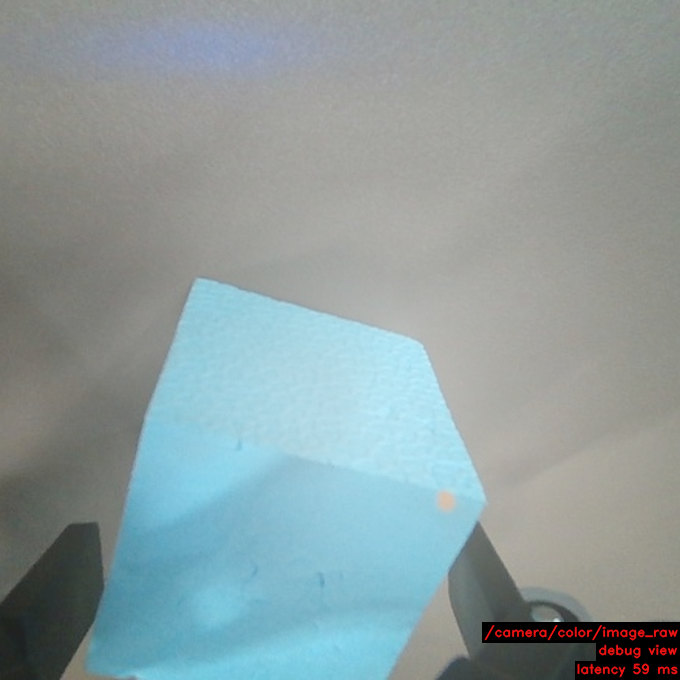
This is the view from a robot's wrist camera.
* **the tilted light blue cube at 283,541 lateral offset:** 5 millimeters right
